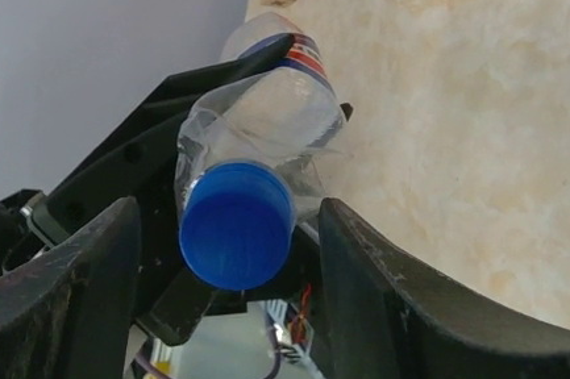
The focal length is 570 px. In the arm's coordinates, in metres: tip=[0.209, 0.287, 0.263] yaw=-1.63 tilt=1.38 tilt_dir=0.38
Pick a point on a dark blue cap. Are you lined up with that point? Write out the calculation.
Dark blue cap: pixel (236, 227)
Going straight down, the gripper lands at: (230, 203)
Gap right in the picture ≈ 0.000 m
Gap up in the picture ≈ -0.006 m
Picture right, in the arm's axes = (cos(yaw), sin(yaw)) = (cos(-1.63), sin(-1.63)) = (-0.059, -0.998)
Picture up, in the arm's axes = (-sin(yaw), cos(yaw)) = (0.998, -0.059)
Move = gap right × picture right + gap up × picture up = 0.000 × (-0.059, -0.998) + (-0.006) × (0.998, -0.059) = (-0.006, 0.000) m
New position = tip + move = (0.209, 0.287) + (-0.006, 0.000) = (0.203, 0.287) m
Distance to move = √((-0.006)² + 0.000²) = 0.006 m
Lined up (within 0.02 m)? 0.006 < 0.02, so yes
